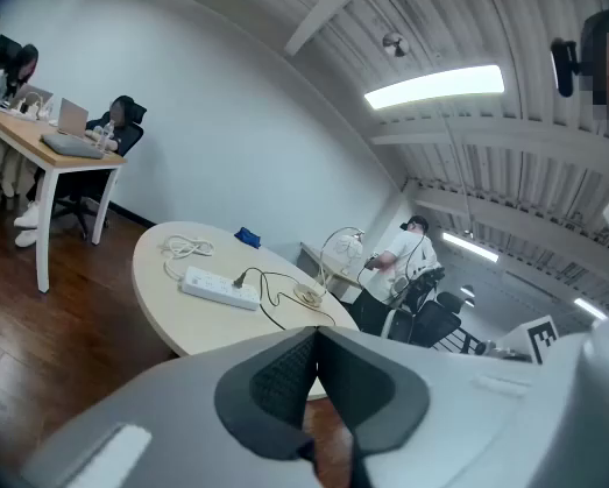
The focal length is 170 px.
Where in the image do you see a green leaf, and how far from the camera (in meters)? no green leaf in view
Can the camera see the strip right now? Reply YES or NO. YES
